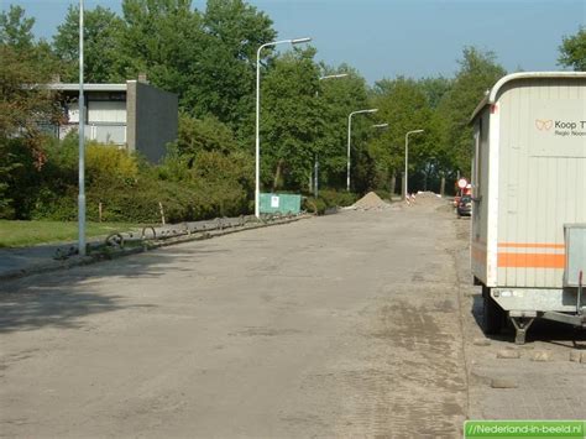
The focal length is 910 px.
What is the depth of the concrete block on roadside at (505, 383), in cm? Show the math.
Endpoints: (490, 384), (516, 384)
Real size ≈ 24.5 cm
Size in the image = 516 - 490 = 26 px
Distance = focal length * real size / size in the image = 910 * 24.5 / 26 = 857.5 cm
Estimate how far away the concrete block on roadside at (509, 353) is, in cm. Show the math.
Endpoints: (496, 353), (520, 354)
Real size ≈ 26.3 cm
Size in the image = sqrt((520 - 496)^2 + (354 - 353)^2) = 24 px
Distance = focal length * real size / size in the image = 910 * 26.3 / 24 = 997.2 cm
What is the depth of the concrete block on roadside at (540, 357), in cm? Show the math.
Endpoints: (531, 357), (550, 357)
Real size ≈ 20.2 cm
Size in the image = 550 - 531 = 19 px
Distance = focal length * real size / size in the image = 910 * 20.2 / 19 = 967.5 cm
